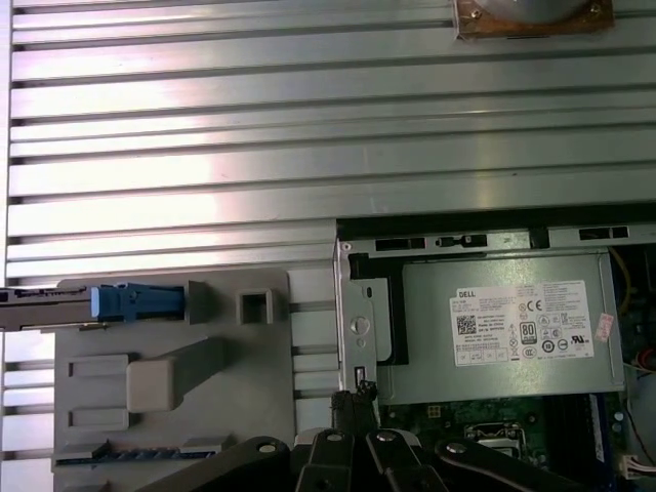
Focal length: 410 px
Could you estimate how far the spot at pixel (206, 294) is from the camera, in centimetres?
37.6 centimetres
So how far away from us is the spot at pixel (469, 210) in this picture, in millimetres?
390 millimetres
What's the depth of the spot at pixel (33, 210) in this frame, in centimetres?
39.1 centimetres
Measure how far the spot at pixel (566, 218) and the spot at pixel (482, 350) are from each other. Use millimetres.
84 millimetres
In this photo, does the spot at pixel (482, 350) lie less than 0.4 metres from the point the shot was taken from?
Yes
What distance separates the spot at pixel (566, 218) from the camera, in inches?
8.5 inches
